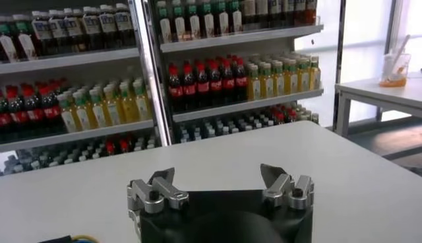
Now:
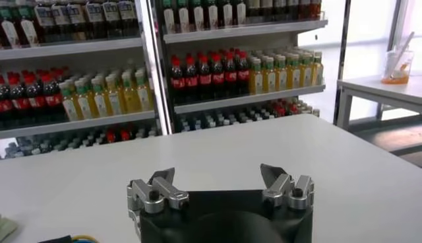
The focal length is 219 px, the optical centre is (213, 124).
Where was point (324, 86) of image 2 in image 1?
[322, 90]
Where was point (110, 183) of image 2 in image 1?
[108, 199]
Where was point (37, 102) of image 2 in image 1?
[36, 114]
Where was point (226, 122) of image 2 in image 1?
[225, 129]
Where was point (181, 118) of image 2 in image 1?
[180, 126]
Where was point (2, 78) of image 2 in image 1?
[1, 92]
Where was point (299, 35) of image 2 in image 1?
[295, 40]
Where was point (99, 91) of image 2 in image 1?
[98, 102]
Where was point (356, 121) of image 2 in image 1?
[356, 123]
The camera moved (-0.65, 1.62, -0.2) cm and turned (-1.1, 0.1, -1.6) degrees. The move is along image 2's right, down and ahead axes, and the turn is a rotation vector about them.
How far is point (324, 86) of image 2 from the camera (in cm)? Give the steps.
Match in image 1: (322, 90)
Lens distortion: small
Without the rotation = (322, 90) rotated by (1.1, -0.1, 1.6) degrees = (323, 89)
Shift in y = 89 - 86 = 3 px, too small to triangulate
Depth by eye ≈ 126.3 cm
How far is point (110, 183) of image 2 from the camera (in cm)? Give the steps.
Match in image 1: (108, 199)
Lens distortion: small
Without the rotation = (108, 199) rotated by (1.1, -0.1, 1.6) degrees = (106, 191)
Shift in y = 191 - 183 = 8 px, too small to triangulate
Depth by eye ≈ 44.3 cm
